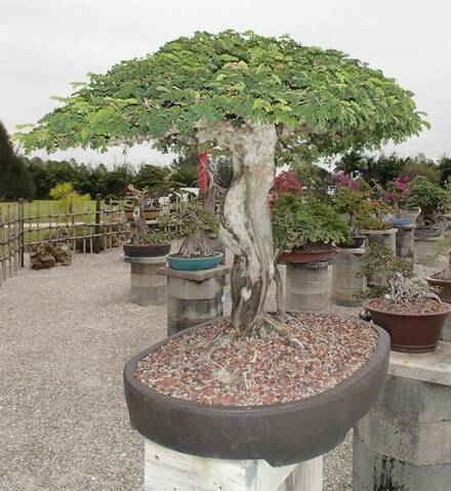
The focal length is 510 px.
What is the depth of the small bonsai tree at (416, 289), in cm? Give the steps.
Opposite edges: (386, 287), (442, 302)
Physical size ≈ 29.4 cm
Size in the image = √((442 - 386)² + (302 - 287)²) = 58 px
Depth = focal length · physical size / size in the image = 510 · 29.4 / 58 = 258.5 cm
